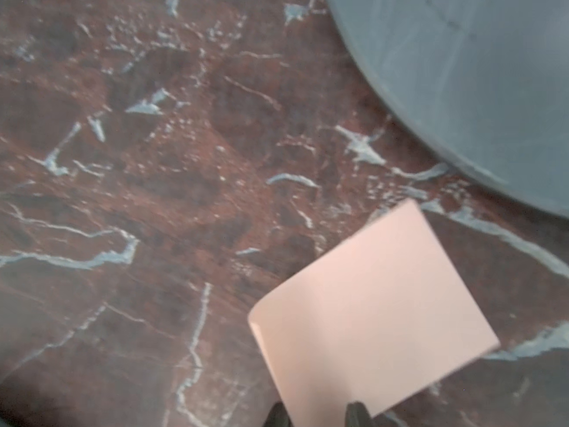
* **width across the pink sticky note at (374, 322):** 0.07 m
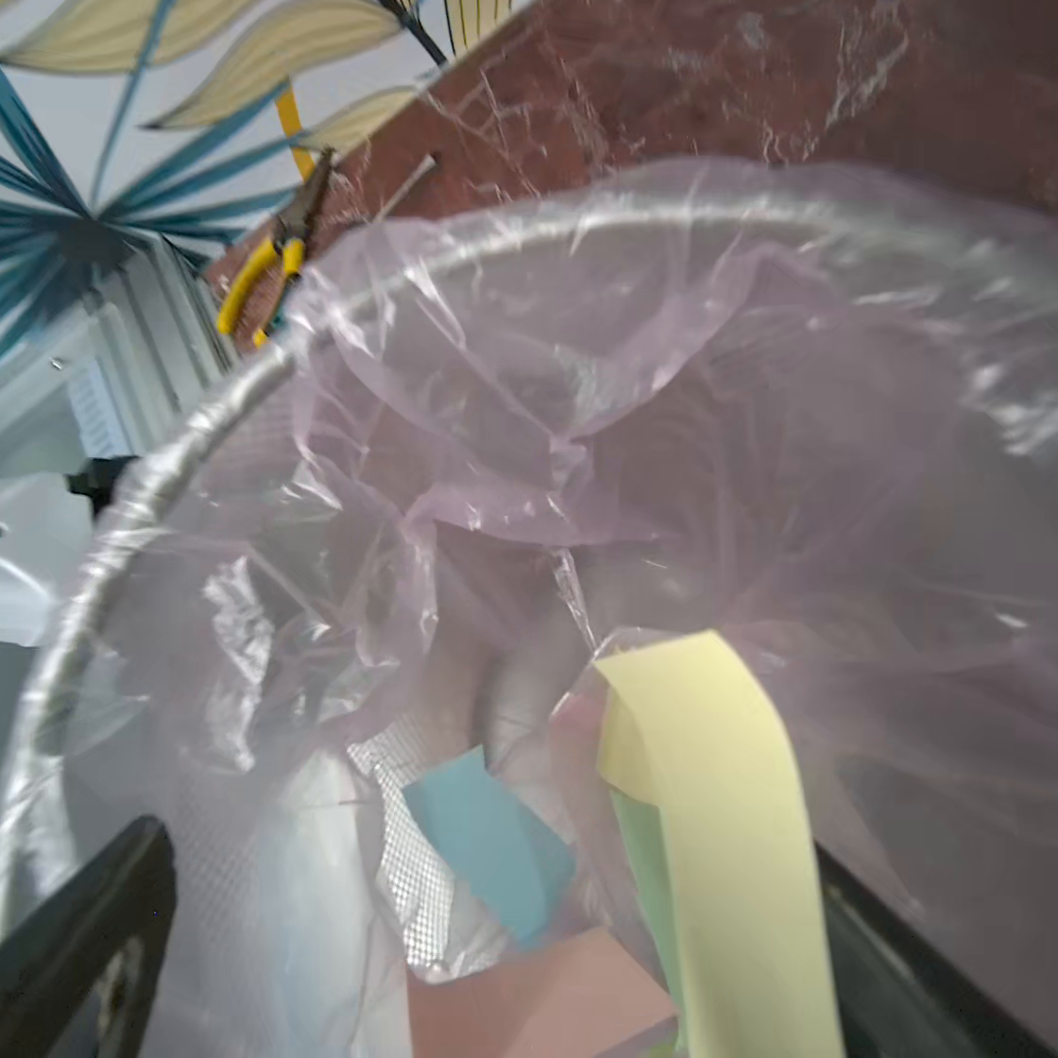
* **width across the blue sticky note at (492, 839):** 0.04 m
